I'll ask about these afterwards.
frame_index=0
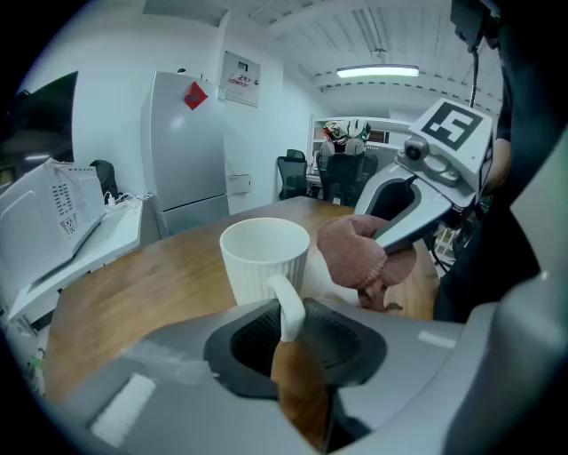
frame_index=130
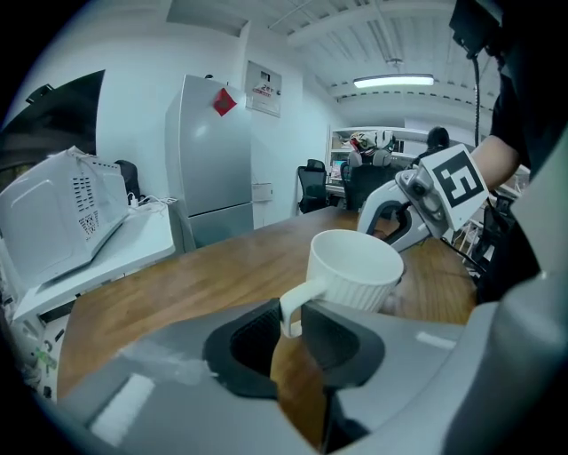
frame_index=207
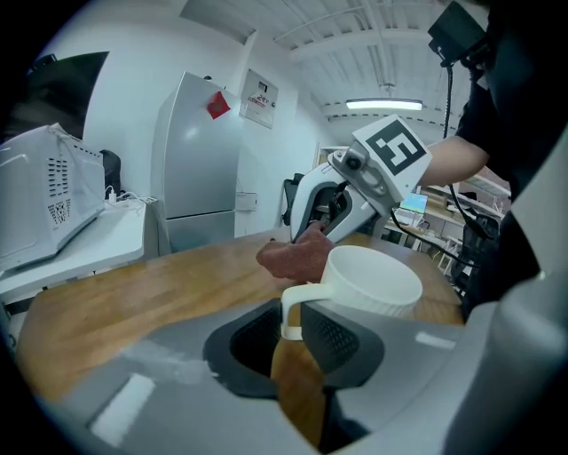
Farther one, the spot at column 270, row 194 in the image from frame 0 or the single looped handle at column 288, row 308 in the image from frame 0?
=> spot at column 270, row 194 in the image from frame 0
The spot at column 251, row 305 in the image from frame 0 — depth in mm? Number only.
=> 91
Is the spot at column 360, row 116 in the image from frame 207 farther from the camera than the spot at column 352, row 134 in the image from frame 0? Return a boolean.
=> True
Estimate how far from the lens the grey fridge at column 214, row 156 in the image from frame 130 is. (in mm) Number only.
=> 724
